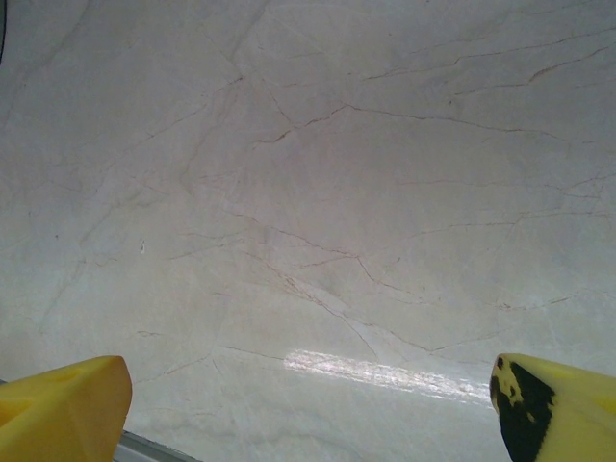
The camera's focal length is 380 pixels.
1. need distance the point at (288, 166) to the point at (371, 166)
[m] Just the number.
0.055
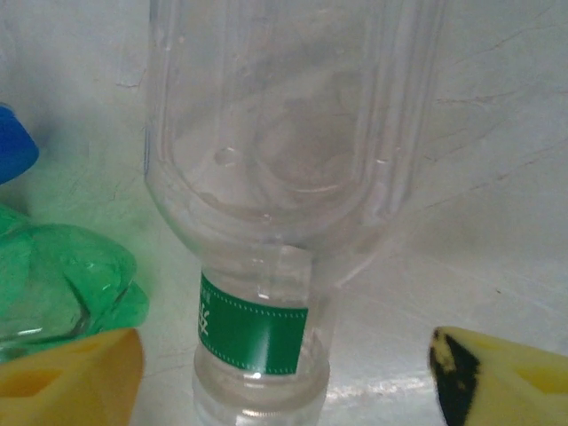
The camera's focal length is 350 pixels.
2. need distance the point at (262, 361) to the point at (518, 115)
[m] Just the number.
0.099
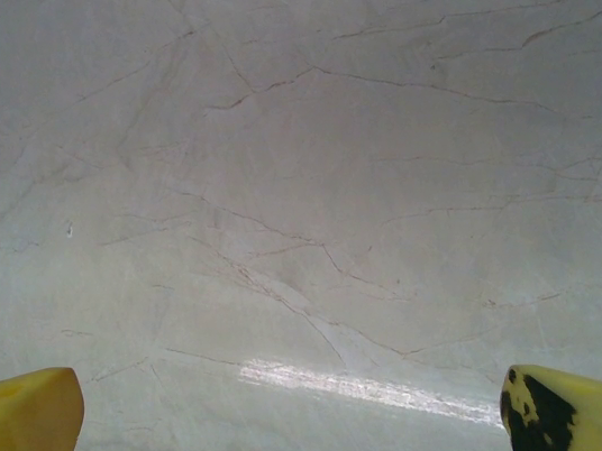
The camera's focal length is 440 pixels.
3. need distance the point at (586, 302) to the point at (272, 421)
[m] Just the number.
0.157
